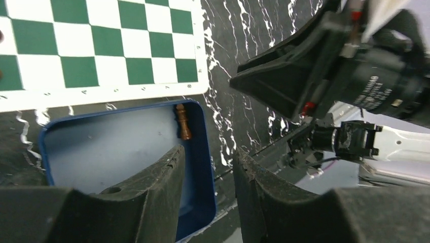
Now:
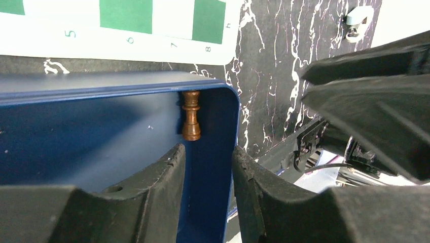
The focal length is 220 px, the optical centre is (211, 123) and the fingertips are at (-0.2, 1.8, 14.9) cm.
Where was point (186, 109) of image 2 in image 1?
[180, 121]
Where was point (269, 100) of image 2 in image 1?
[246, 113]
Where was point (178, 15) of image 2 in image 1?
[167, 71]
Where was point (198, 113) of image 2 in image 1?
[187, 122]
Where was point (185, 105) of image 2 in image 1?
[179, 119]
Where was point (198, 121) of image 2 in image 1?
[188, 127]
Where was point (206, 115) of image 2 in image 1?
[191, 122]
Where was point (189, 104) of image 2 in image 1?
[180, 117]
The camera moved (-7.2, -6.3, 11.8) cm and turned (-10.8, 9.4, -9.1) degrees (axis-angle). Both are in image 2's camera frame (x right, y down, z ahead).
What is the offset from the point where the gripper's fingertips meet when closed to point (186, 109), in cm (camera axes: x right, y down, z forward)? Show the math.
Match in image 1: (180, 121)
Lens distortion: small
With the camera's turn undone = (180, 121) rotated by (10.8, -9.4, 9.1) degrees = (145, 70)
Shift in x = 145 - 186 = -41 px
Pixels from centre = 145 - 211 = -66 px
Depth = (focal length * move right - pixels from centre * move ahead) / shift = (220 * (-7.2) - (-66) * 11.8) / (-41) = (-1584 - (-778.8)) / (-41) = -805.2 / (-41) = 19.6 cm
Right of the camera = (x - centre x) * depth / focal length = (186 - 211) * 19.6 / 220 = -2.2 cm
Down from the camera = (y - centre y) * depth / focal length = (109 - 123) * 19.6 / 220 = -1.2 cm
From the fingertips = (right, down, depth) - fingertips = (-2.2, -1.2, 19.6) - (-0.2, 1.8, 14.9) = (-2.0, -3.0, 4.7) cm
Between the fingers? no
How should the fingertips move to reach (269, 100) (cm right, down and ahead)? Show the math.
Match in image 1: (246, 113)
Lens distortion: small
With the camera's turn undone = (246, 113) rotated by (10.8, -9.4, 9.1) degrees = (215, 74)
Shift in x = 215 - 269 = -54 px
Pixels from centre = 215 - 211 = 4 px
Depth = (focal length * move right - pixels from centre * move ahead) / shift = (220 * (-7.2) - 4 * 11.8) / (-54) = (-1584 - 47.2) / (-54) = -1631.2 / (-54) = 30.2 cm
Right of the camera = (x - centre x) * depth / focal length = (269 - 211) * 30.2 / 220 = 8.0 cm
Down from the camera = (y - centre y) * depth / focal length = (100 - 123) * 30.2 / 220 = -3.2 cm
From the fingertips = (right, down, depth) - fingertips = (8.0, -3.2, 30.2) - (-0.2, 1.8, 14.9) = (8.2, -5.0, 15.3) cm
Between the fingers? no
